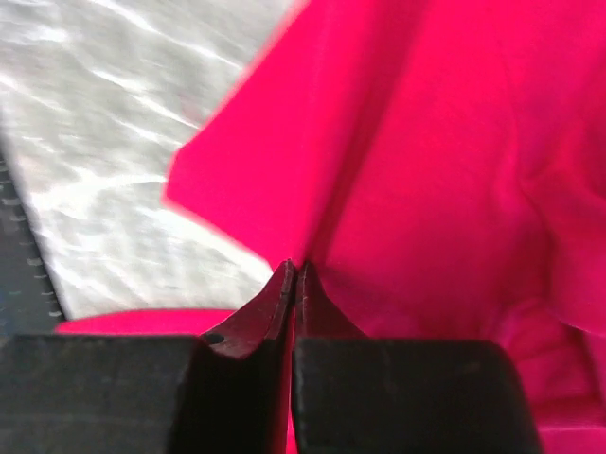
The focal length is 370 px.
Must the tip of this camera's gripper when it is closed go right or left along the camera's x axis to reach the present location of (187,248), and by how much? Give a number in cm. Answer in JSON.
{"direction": "left", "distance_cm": 5.7}

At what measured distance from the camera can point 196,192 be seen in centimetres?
16.9

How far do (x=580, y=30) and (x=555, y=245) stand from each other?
0.205 feet

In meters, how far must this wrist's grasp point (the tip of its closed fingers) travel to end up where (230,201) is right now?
0.044

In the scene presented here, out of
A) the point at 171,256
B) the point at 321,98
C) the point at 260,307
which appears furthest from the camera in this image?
the point at 171,256

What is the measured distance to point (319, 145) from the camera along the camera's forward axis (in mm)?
131

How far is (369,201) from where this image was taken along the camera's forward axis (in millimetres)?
135

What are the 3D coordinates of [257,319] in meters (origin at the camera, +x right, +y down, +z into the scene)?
(-0.012, 0.022, 0.087)

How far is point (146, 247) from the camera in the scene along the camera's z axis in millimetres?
198

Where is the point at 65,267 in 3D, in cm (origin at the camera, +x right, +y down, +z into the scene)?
(-15.4, 2.7, 23.3)

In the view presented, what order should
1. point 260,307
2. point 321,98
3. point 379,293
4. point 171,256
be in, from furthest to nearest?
point 171,256 > point 379,293 > point 321,98 > point 260,307

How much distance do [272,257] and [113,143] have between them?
0.314 feet

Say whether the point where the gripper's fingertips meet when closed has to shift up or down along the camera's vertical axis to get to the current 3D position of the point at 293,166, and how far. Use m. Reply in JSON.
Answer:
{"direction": "up", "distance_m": 0.041}

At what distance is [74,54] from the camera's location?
166mm

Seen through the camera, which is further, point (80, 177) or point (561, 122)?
point (80, 177)

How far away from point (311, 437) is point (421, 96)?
0.364ft

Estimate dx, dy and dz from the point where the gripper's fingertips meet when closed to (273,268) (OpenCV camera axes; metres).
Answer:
(-0.012, 0.001, 0.020)

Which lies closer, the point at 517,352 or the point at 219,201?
the point at 517,352

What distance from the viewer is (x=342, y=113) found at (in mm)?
124

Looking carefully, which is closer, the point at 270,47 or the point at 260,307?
the point at 260,307

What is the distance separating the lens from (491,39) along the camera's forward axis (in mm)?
106

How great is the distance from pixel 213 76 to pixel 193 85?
0.011 meters

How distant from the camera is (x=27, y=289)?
0.842 ft

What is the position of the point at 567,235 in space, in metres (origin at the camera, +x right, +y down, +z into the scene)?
(0.080, 0.003, 0.114)

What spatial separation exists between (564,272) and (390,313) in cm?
6.2

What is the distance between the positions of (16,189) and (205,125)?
14.8 centimetres

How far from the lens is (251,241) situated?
168 millimetres
